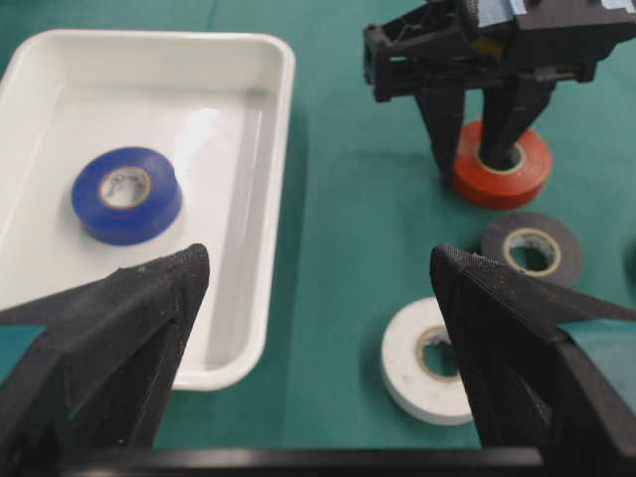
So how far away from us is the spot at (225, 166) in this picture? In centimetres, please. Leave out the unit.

49.3

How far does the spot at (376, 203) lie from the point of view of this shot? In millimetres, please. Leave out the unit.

472

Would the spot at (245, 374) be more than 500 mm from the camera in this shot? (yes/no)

no

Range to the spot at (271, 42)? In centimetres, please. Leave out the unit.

50.7

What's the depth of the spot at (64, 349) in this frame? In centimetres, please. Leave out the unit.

9.3

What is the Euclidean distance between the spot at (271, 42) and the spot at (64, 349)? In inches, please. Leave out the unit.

17.6

